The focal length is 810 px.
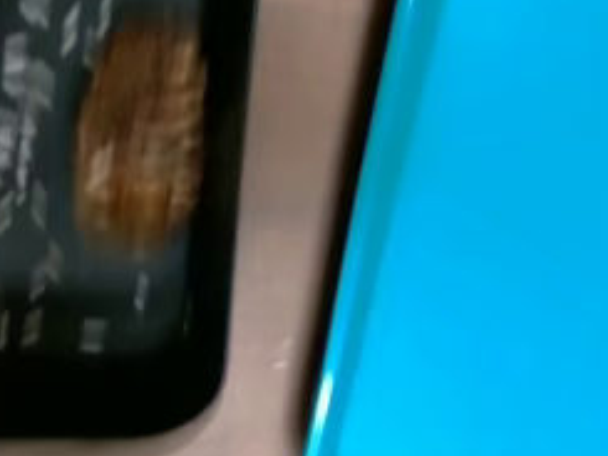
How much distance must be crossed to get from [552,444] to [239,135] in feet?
0.54

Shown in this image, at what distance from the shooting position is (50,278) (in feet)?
0.78

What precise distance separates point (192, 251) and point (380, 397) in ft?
0.28

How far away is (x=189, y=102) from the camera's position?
207 mm

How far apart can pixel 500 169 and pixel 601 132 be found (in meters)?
0.03

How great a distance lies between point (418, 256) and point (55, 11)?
13.0cm

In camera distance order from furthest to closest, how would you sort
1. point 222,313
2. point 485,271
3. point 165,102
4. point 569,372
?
point 569,372 > point 485,271 > point 222,313 > point 165,102

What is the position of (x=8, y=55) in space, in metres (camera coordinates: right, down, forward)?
(-0.079, -0.046, 0.210)

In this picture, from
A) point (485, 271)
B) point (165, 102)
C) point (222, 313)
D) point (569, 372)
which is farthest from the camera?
point (569, 372)

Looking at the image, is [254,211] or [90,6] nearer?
[90,6]

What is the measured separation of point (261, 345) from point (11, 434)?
7.9 centimetres

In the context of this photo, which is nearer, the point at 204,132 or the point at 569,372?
the point at 204,132

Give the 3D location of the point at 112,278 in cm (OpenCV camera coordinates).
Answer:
(-5.7, 1.5, 24.1)

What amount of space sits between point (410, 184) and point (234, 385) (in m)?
0.09

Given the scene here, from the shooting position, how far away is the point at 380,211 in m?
0.24

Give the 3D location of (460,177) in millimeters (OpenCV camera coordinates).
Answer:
(47, -16, 247)

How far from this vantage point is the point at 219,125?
0.22 m

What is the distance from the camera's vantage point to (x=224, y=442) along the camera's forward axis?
0.902 feet

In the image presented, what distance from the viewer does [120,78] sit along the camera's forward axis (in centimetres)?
20.6

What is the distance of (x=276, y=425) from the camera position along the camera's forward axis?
0.904 ft

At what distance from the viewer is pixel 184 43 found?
0.689 ft

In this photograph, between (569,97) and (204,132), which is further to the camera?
(569,97)

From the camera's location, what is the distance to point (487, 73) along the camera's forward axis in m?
0.23
